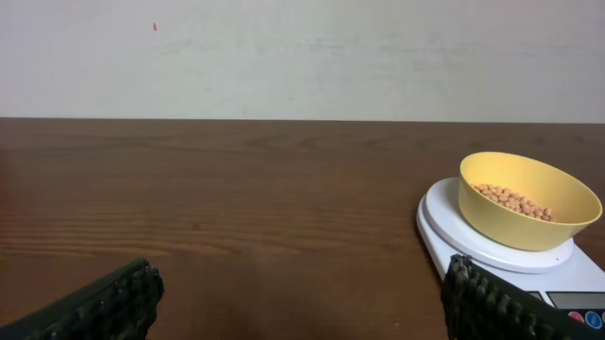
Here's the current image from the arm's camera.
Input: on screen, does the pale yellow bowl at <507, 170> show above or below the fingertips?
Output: above
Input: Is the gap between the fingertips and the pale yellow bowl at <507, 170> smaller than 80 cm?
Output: yes
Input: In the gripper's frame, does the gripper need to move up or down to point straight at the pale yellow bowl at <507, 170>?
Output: down
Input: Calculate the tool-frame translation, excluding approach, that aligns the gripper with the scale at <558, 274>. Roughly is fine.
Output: 23 cm to the right; 13 cm down
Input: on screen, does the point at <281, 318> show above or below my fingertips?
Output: below
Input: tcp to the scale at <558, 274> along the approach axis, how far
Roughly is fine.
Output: ~13 cm
